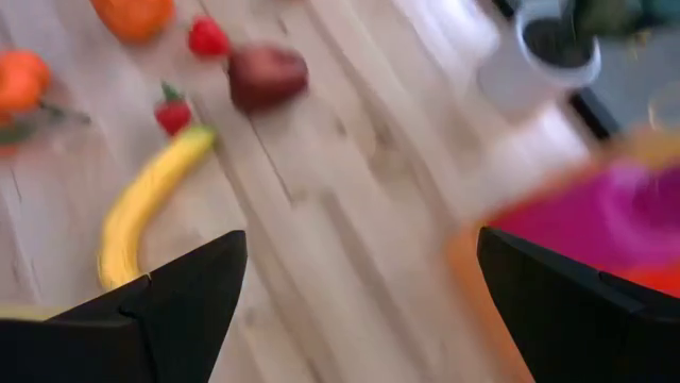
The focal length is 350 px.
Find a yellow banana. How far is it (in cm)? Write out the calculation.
Location: (145, 195)
Endpoints: (102, 283), (190, 126)
Apparent span = √((190 − 102)² + (283 − 126)²) = 180 px
Real span ≈ 14.8 cm
Distance = focal length × real span ÷ apparent span = 350 × 14.8 ÷ 180 = 28.8 cm
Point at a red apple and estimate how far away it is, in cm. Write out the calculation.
Location: (268, 67)
Endpoints: (229, 82), (307, 69)
Apparent span = √((307 − 229)² + (82 − 69)²) = 79 px
Real span ≈ 7.3 cm
Distance = focal length × real span ÷ apparent span = 350 × 7.3 ÷ 79 = 32.3 cm
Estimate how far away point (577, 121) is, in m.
0.415
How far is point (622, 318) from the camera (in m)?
0.060
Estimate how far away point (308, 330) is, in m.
0.303
